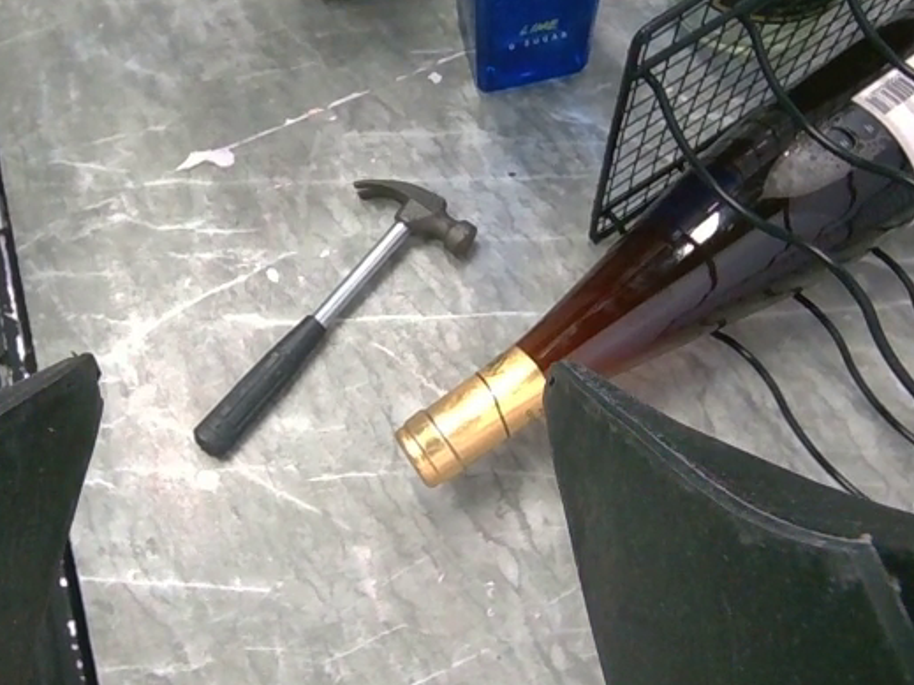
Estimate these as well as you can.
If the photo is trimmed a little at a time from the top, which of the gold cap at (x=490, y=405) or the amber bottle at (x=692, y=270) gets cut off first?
the amber bottle
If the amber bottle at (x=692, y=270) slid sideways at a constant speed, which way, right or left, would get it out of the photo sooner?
right
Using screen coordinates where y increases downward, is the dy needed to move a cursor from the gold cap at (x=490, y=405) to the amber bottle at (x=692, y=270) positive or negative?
negative
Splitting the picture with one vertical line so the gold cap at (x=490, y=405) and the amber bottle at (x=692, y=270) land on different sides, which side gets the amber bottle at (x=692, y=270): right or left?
right
